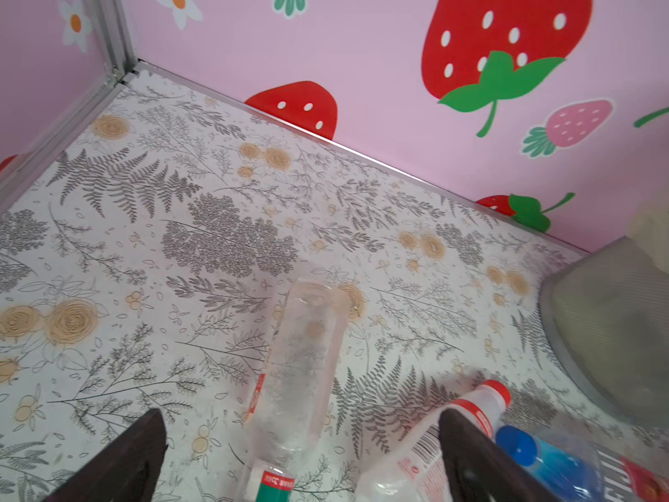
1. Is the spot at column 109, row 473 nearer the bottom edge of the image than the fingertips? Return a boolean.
true
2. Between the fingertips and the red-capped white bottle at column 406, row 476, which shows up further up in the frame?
the fingertips
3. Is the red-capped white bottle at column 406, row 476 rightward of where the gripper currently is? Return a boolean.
true
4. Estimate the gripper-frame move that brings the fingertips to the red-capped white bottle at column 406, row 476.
78 millimetres to the right; 152 millimetres down; 62 millimetres forward
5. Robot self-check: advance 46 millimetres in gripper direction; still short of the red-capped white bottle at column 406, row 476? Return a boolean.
true
